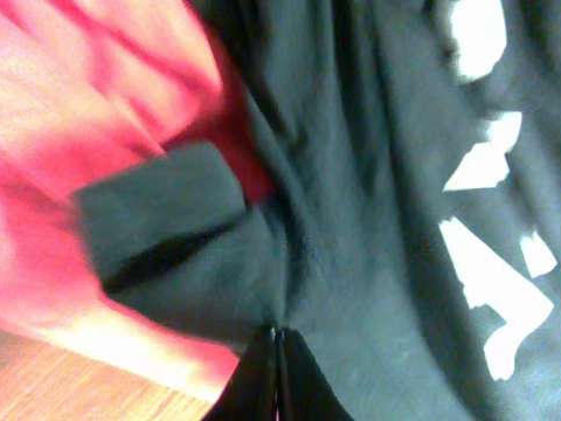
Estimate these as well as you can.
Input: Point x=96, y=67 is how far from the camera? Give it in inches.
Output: 5.4in from the camera.
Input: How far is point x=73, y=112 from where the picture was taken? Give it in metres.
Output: Maybe 0.138m.
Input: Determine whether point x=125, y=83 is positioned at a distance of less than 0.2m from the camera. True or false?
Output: true
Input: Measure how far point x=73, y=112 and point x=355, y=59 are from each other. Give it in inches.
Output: It comes to 4.6in.
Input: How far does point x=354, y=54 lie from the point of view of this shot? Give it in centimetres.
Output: 16.3cm.
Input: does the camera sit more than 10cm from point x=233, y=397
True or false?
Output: false
